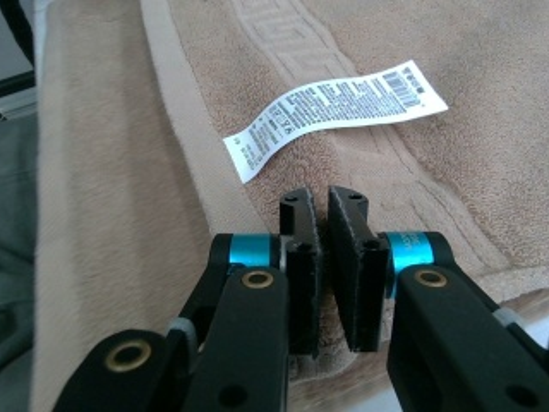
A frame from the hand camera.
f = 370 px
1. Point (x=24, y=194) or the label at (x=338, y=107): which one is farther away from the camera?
Farther: point (x=24, y=194)
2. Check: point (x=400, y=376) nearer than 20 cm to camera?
Yes
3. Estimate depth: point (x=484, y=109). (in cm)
It's about 18.7 cm away.
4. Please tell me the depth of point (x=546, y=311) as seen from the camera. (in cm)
Looks like 12.8 cm.
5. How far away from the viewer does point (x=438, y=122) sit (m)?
Roughly 0.185 m.
